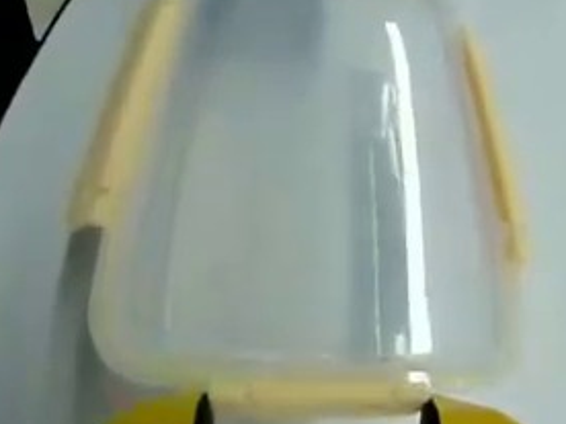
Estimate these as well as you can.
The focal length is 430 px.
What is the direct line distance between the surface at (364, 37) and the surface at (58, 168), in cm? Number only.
21.7

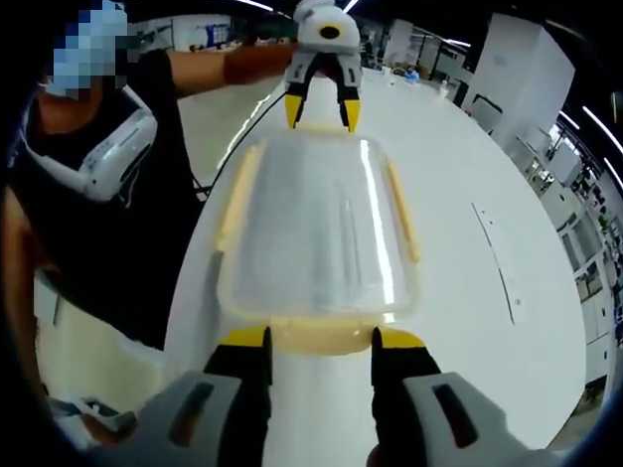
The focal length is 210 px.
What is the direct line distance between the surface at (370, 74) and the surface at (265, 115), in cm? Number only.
113.4

